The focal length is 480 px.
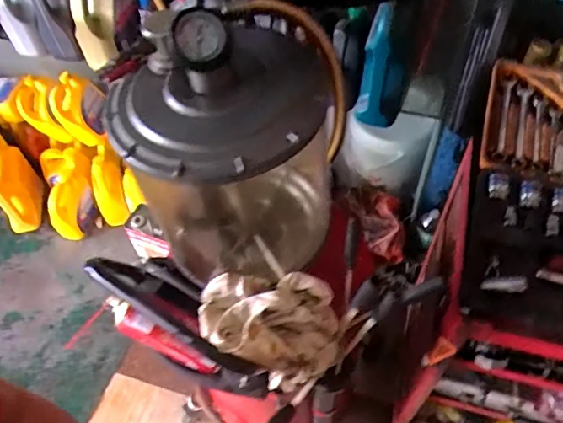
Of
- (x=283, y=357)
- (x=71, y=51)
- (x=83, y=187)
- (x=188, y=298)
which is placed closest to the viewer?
(x=283, y=357)

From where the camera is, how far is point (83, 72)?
144.9 cm

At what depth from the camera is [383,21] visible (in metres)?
1.080

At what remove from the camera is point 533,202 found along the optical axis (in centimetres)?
83.7

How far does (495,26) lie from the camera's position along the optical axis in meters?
1.037

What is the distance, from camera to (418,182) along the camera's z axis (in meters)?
1.746

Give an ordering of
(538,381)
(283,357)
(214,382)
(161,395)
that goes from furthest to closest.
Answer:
(161,395) → (538,381) → (214,382) → (283,357)

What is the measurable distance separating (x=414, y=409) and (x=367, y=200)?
94.8cm

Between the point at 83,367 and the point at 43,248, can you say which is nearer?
the point at 83,367

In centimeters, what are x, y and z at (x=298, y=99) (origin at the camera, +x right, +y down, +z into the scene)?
(1.9, -12.0, 51.5)

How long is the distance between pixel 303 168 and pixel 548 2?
0.723 meters

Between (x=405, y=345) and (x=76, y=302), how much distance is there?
1.065m

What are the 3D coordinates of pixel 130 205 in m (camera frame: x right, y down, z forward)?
(-0.515, -0.022, 1.664)

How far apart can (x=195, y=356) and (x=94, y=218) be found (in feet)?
3.730

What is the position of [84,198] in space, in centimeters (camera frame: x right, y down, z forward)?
(-67.0, -4.5, 166.7)

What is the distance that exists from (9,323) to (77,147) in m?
0.611

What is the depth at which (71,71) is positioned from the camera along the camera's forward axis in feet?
4.893

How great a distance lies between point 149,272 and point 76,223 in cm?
104.3

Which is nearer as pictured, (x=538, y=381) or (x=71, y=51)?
(x=538, y=381)

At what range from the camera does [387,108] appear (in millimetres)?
1298

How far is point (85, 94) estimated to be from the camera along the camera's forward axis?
151.6 centimetres

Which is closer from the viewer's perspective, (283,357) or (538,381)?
(283,357)

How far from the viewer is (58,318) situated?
1.581m
